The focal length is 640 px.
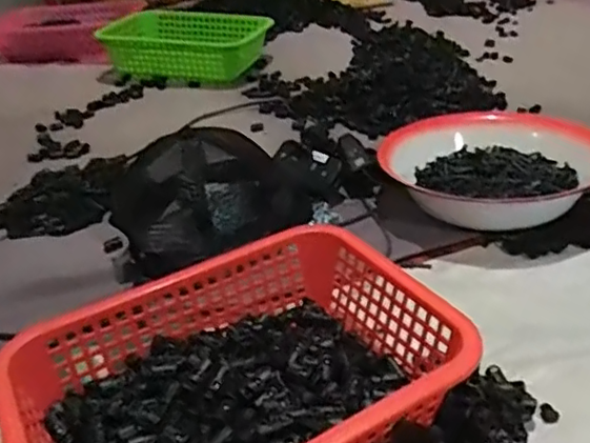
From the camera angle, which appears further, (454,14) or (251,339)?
(454,14)

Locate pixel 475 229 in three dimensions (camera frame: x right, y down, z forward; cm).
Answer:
(19.7, 0.9, 69.6)

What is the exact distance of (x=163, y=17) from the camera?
3.931 feet

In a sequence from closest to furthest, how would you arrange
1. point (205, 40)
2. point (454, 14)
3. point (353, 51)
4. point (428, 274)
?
1. point (428, 274)
2. point (205, 40)
3. point (353, 51)
4. point (454, 14)

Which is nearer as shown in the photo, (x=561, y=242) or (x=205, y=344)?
(x=205, y=344)

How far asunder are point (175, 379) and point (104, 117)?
63.1cm

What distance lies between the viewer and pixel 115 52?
1167 mm

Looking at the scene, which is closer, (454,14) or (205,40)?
(205,40)

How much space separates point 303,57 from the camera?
1240 mm

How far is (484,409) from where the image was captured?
46.2 centimetres

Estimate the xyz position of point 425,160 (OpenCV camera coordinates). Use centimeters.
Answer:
(16.0, -7.5, 78.5)

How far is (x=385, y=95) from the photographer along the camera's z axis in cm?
95.9

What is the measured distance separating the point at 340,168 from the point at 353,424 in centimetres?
41.2

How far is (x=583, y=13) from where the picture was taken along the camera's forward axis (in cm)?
140.6

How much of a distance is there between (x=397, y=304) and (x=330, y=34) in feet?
3.140

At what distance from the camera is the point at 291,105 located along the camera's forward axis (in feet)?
3.337

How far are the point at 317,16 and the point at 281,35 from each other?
11.2 centimetres

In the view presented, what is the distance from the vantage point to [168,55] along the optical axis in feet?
3.692

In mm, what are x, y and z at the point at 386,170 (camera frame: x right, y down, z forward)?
(105, -58, 735)

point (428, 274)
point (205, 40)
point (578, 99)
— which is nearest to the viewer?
point (428, 274)

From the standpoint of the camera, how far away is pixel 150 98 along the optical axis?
1079 millimetres

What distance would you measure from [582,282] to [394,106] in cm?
42.7

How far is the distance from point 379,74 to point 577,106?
0.308 metres
